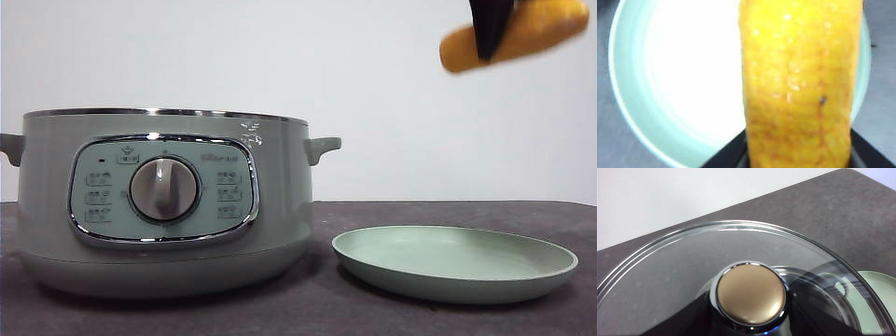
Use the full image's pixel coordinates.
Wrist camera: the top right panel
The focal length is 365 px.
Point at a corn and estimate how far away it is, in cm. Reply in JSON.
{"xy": [801, 74], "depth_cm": 9.1}
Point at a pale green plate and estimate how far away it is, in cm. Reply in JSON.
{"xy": [663, 74], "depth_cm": 29.7}
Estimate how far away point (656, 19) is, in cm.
29.3
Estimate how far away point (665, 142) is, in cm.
28.5
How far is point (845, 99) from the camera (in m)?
0.099
